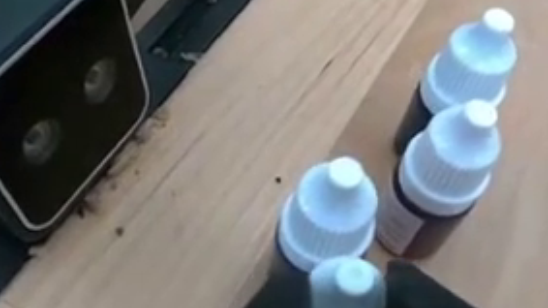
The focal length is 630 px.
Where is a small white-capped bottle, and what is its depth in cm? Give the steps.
Pixel: (326, 227)
Endpoints: (281, 215), (374, 215)
Apparent size = 374 - 281 = 93 px
True size ~ 1.7 cm
Distance from the camera = focal length * true size / apparent size = 630 * 1.7 / 93 = 11.5 cm
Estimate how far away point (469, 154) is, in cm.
11.7
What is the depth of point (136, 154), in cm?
15.8
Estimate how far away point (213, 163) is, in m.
0.159
